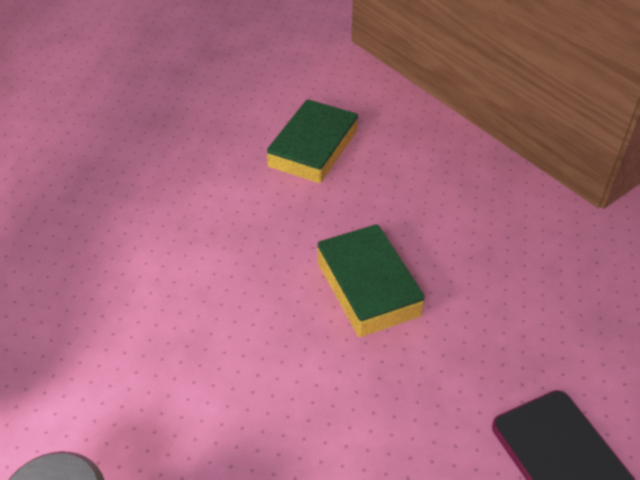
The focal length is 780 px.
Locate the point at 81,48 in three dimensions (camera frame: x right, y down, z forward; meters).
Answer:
(-0.312, -0.251, 1.024)

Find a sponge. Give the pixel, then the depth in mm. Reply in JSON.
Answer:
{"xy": [312, 140], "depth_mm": 857}

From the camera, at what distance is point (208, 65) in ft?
3.276

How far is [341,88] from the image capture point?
3.170 feet

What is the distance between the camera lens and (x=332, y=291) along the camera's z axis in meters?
0.745

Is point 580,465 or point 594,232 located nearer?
point 580,465

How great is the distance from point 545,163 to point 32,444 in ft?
1.915

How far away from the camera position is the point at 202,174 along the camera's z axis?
85.8 cm

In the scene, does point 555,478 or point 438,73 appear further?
point 438,73

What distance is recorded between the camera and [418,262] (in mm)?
771

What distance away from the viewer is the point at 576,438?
0.631 meters

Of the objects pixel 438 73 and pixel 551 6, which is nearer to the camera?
pixel 551 6

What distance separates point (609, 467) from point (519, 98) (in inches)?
15.78

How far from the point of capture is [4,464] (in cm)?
62.3

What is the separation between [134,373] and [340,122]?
1.204 ft

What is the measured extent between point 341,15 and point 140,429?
0.663 m

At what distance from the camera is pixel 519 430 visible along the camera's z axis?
63.6 centimetres

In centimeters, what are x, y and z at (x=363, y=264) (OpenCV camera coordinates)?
(4.1, 2.3, 72.9)
